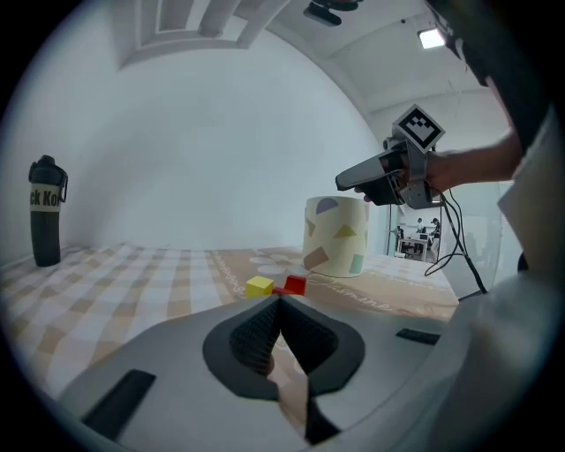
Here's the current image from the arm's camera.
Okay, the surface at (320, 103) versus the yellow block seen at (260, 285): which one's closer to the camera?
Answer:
the yellow block seen at (260, 285)
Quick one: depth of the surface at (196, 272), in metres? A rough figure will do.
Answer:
~0.24 metres
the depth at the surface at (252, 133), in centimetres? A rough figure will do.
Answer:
~51 centimetres
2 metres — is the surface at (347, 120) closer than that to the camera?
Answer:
yes
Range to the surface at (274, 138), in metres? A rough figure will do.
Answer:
~0.58 metres
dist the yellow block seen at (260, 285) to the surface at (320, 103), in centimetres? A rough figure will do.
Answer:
~127 centimetres
